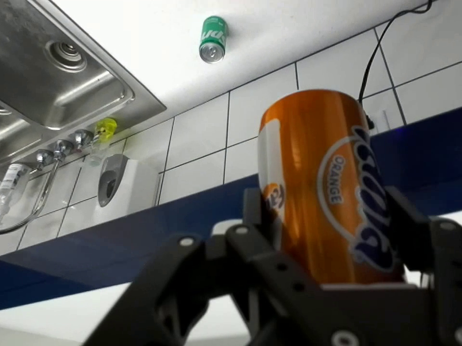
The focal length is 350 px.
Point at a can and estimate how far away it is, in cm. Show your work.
Location: (307, 158)
Edges: (267, 206), (381, 179)
Apparent span = √((381 - 267)² + (206 - 179)²) = 117 px
True span ≈ 4.9 cm
Distance from the camera = focal length · true span / apparent span = 350 · 4.9 / 117 = 14.7 cm
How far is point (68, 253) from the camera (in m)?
0.370
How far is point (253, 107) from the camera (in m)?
0.881
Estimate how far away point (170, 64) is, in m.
0.901
